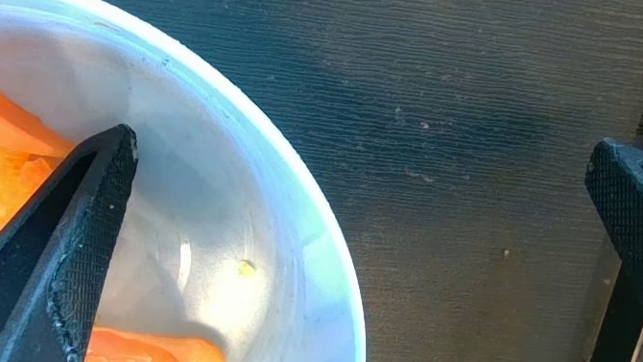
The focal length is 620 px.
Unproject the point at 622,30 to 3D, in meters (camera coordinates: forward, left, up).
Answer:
(0.206, -0.101, 0.051)

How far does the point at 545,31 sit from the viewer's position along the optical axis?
0.674ft

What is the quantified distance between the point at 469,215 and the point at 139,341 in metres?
0.120

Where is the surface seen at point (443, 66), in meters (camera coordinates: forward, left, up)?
(0.206, -0.041, 0.038)

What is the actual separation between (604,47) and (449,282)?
0.099 m

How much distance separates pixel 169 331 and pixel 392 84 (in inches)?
4.15

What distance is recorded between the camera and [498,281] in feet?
0.754

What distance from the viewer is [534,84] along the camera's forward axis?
0.211 meters

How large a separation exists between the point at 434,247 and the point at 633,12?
4.09 inches

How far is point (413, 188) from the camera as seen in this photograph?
0.218 m

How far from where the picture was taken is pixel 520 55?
0.207 metres

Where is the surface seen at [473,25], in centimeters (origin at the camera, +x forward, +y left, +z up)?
(20.3, -5.0, 5.1)

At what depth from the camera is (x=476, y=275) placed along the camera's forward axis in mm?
230

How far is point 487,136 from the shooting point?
0.706ft

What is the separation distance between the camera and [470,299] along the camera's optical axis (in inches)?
9.17

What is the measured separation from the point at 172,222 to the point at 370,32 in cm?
8.6

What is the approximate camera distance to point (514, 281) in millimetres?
229
